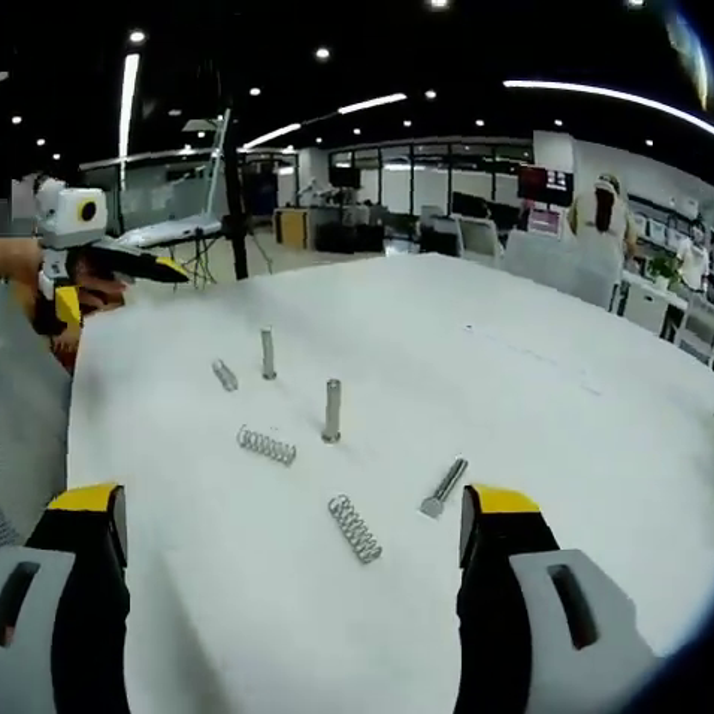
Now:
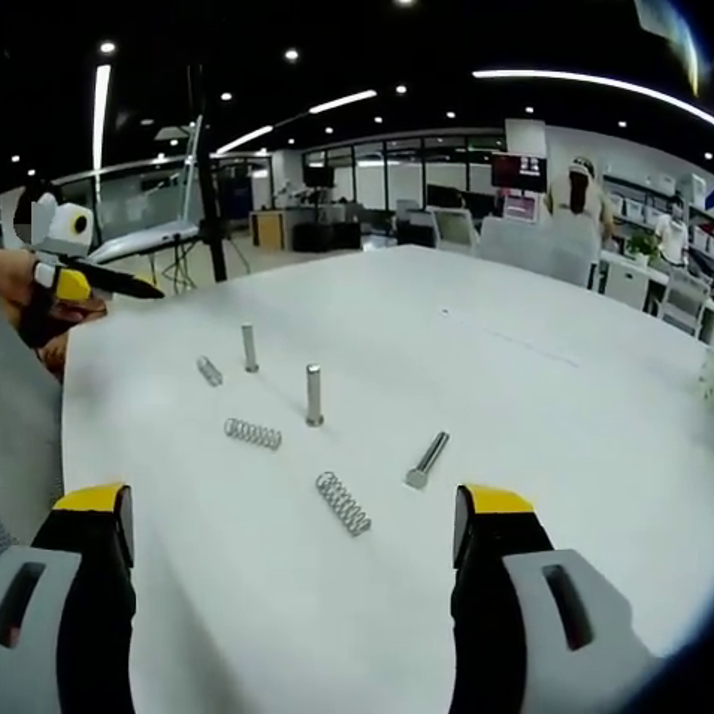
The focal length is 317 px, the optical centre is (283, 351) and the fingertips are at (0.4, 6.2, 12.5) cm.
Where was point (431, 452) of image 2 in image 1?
[448, 479]
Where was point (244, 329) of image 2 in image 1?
[263, 333]
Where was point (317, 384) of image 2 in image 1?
[337, 400]
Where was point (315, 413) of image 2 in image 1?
[333, 429]
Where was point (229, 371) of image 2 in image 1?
[245, 376]
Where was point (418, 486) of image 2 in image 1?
[434, 514]
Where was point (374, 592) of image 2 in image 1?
[381, 623]
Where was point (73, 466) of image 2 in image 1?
[79, 463]
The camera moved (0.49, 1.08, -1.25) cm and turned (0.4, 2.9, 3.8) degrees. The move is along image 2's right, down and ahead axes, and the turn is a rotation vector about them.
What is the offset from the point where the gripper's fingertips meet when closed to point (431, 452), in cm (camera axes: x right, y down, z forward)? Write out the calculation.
In image 1: (448, 479)
Lens distortion: too large to triangulate
Estimated depth ≈ 22.3 cm
Right of the camera ≈ 11.7 cm
Down from the camera ≈ 8.0 cm
From the fingertips = (right, down, depth) − fingertips = (11.7, 8.0, 22.3) − (0.4, 6.2, 12.5) = (11.3, 1.8, 9.8) cm
Is that point where the fingertips would close? no
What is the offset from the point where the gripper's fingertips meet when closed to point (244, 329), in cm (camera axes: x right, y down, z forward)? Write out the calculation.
In image 1: (263, 333)
Lens distortion: small
With the camera's turn undone = (263, 333) rotated by (-0.4, -2.9, -3.8) degrees = (246, 337)
Parallax in y = 337 − 329 = 8 px, too small to triangulate
Estimated depth ≈ 34.8 cm
Right of the camera = (x − centre x) × depth / focal length = (244 − 283) × 34.8 / 317 = -4.3 cm
Down from the camera = (y − centre y) × depth / focal length = (329 − 351) × 34.8 / 317 = -2.4 cm
From the fingertips = (right, down, depth) − fingertips = (-4.3, -2.4, 34.8) − (0.4, 6.2, 12.5) = (-4.7, -8.6, 22.3) cm
Is that point where the fingertips would close? no
